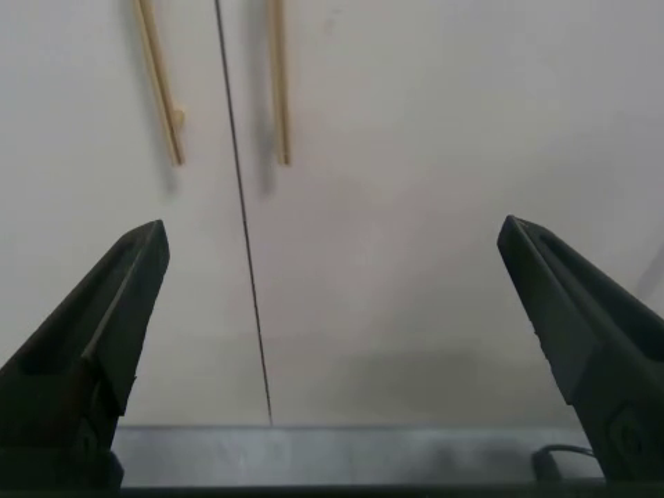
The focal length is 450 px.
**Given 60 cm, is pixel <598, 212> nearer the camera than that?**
Yep

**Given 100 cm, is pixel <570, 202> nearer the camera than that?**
Yep

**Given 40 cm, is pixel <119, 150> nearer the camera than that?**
Yep

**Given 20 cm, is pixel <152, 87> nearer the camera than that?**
Nope

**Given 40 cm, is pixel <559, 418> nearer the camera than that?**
Nope

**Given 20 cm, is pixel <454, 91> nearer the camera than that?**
Nope

